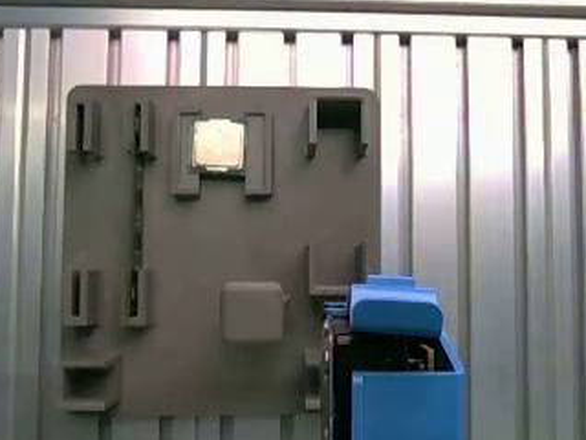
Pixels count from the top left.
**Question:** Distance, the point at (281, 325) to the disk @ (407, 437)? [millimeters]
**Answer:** 219 mm.

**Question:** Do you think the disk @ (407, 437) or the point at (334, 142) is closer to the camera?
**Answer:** The disk @ (407, 437).

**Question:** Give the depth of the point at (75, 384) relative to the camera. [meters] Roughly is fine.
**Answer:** 0.45 m.

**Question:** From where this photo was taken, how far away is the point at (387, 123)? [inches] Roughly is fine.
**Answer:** 20 in.

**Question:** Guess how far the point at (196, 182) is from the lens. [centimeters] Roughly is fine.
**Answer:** 47 cm.

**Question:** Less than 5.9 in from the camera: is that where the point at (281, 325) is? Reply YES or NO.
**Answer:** NO.

